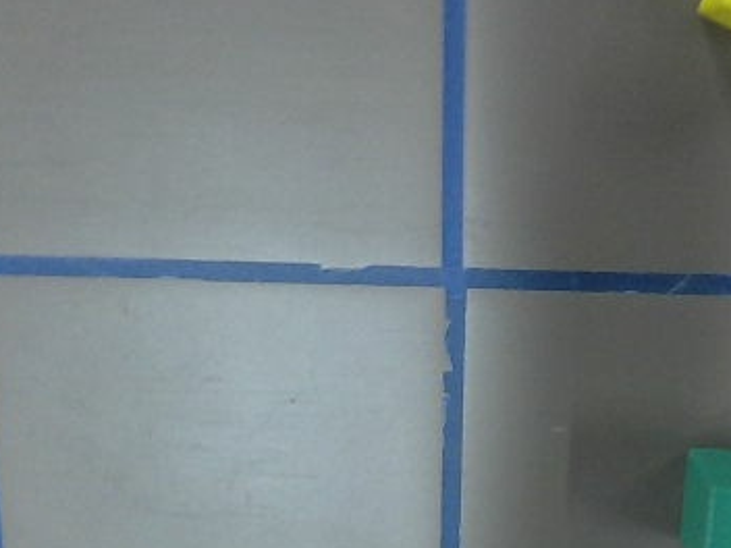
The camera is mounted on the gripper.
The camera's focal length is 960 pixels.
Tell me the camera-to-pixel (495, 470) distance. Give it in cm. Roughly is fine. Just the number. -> 46
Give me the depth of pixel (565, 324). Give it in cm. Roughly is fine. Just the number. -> 45
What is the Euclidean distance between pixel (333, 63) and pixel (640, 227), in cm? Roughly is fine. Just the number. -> 16
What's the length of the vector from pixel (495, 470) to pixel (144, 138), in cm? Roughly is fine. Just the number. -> 23
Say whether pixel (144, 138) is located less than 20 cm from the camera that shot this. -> Nope
